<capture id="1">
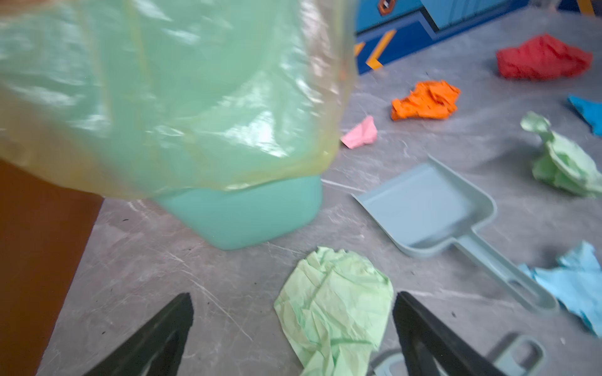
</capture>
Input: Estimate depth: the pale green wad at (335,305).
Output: 21.7 centimeters
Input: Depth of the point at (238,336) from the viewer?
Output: 23.3 centimeters
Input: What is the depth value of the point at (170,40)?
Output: 9.9 centimeters
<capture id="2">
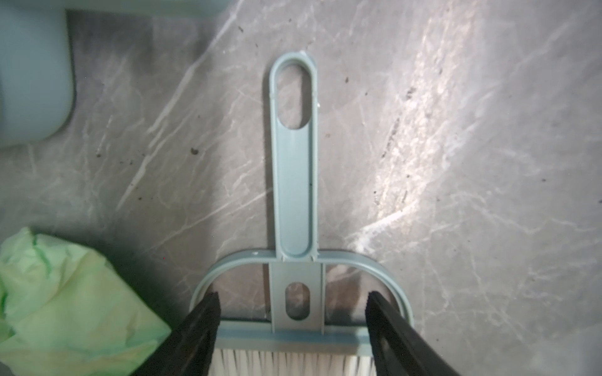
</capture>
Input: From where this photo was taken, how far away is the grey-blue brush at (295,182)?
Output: 9.3 centimeters
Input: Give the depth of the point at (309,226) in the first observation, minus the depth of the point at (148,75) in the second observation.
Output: 20.8 centimeters
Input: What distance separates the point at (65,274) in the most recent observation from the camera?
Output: 8.7 centimeters
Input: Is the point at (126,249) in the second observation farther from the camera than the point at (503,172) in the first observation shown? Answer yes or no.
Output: no
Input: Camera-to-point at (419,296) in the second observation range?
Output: 10.3 centimeters
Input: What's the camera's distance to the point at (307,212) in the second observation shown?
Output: 9.4 centimeters
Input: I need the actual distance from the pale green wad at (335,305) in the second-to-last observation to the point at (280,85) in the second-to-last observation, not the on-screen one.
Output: 20.2 centimeters
